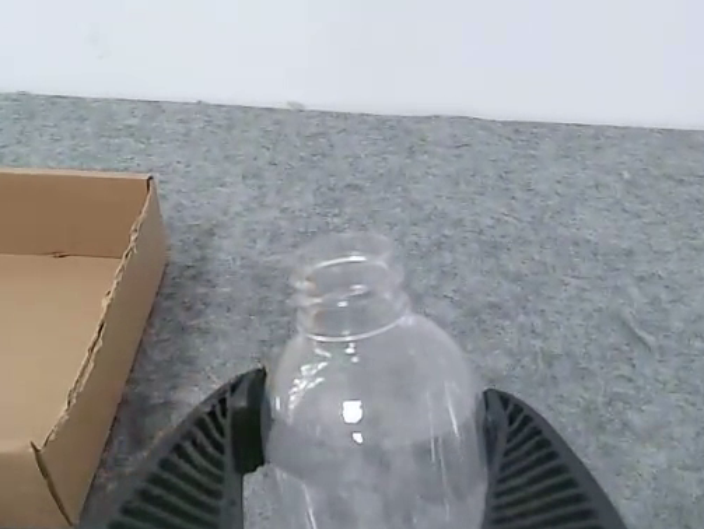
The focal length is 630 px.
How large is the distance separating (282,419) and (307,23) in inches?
14.43

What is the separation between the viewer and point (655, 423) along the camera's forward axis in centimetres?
27.7

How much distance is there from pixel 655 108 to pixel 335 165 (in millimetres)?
245

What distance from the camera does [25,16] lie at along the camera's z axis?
43.4 cm

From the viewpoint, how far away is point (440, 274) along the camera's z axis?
0.34 metres

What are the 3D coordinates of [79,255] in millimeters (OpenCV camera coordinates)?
(-142, -5, 338)

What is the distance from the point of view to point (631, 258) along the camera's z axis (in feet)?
1.17

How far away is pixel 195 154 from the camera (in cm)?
41.7

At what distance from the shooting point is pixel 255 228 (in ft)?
1.19

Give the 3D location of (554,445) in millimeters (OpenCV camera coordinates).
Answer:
(33, 30, 102)

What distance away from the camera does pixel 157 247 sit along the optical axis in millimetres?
319

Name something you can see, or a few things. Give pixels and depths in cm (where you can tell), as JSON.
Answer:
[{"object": "upright clear bottle", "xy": [370, 410]}, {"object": "white wall", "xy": [372, 17], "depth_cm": 42.8}]

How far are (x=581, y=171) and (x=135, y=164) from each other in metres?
0.29

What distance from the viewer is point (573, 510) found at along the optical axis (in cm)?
8.7

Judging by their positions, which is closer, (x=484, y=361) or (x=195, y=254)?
(x=484, y=361)

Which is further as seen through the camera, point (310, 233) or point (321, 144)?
point (321, 144)

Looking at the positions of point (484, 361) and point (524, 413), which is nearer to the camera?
point (524, 413)

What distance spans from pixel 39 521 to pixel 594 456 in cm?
21.3
